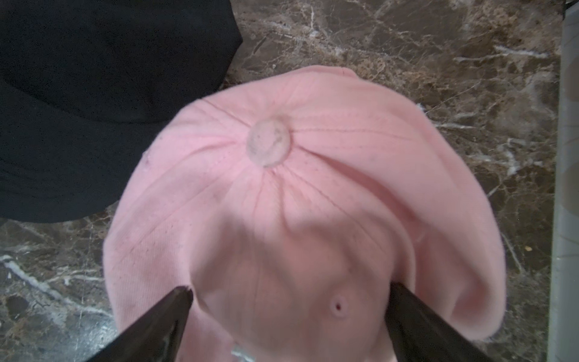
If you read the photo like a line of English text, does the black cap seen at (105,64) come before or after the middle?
before
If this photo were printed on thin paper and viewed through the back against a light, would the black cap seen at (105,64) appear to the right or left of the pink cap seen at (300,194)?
right
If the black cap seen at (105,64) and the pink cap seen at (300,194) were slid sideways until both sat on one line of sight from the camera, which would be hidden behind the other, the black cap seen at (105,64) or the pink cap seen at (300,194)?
the black cap
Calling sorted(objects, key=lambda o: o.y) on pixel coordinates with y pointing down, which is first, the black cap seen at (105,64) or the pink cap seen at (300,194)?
the black cap
